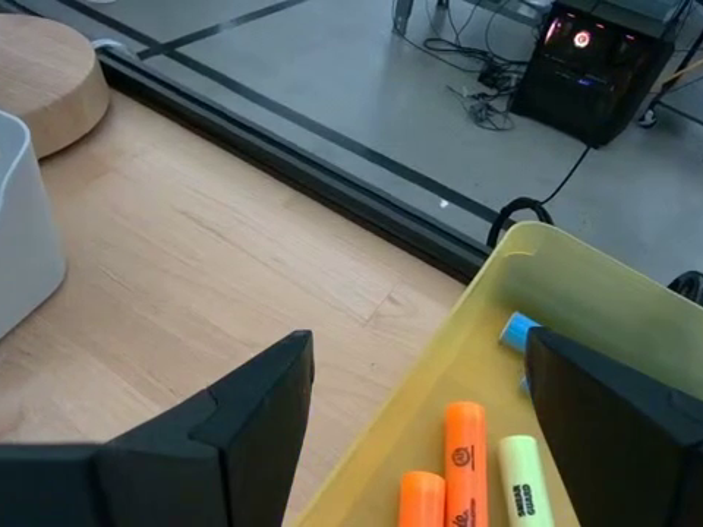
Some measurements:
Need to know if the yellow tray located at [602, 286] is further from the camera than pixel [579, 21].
No
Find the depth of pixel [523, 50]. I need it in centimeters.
241.1 cm
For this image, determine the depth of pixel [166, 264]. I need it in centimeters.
26.5 cm
